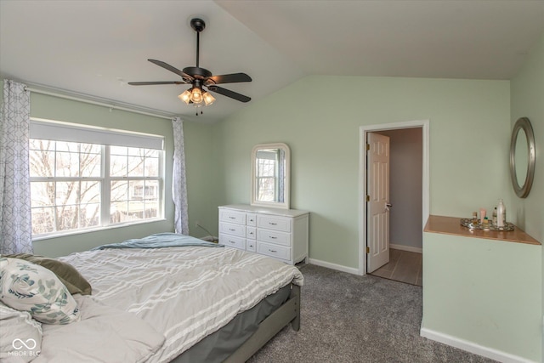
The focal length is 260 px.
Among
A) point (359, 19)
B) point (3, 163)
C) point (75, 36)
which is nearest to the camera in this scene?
point (359, 19)

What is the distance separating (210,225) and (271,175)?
179 cm

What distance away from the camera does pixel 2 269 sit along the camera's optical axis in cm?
118

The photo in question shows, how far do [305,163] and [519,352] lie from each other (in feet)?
9.32

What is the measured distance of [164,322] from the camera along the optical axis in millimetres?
1319

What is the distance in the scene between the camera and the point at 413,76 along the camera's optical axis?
293 centimetres

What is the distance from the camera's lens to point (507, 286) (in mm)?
1859

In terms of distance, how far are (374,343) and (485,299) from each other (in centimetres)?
89

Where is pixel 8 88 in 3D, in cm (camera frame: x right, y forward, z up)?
(-281, 273, 99)

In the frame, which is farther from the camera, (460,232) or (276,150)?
(276,150)

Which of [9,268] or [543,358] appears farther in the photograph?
[543,358]

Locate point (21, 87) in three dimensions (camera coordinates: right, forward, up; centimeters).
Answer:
(-274, 281, 103)

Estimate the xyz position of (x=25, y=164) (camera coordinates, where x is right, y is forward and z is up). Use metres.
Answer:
(-2.75, 2.87, 0.19)

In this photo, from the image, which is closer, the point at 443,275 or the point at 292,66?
the point at 443,275

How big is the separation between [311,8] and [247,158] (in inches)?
115

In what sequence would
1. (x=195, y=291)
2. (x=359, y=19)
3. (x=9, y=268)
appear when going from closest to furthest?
(x=9, y=268) < (x=195, y=291) < (x=359, y=19)

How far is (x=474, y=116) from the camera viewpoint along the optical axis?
2660mm

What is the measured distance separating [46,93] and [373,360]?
431 centimetres

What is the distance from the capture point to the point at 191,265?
208 centimetres

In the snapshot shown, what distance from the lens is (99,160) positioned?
3.69 meters

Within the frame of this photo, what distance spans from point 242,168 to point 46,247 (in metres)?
2.89

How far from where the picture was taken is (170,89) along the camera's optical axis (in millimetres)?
3498

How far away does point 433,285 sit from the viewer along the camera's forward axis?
2.12m
